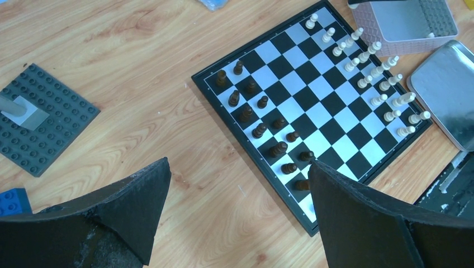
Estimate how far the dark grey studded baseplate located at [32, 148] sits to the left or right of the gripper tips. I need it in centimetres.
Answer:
left by 30.3 cm
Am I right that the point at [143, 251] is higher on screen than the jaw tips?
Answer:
no
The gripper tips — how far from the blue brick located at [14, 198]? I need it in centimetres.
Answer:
35.4 cm
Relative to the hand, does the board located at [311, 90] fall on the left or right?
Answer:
right
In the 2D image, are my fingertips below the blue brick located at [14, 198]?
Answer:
no
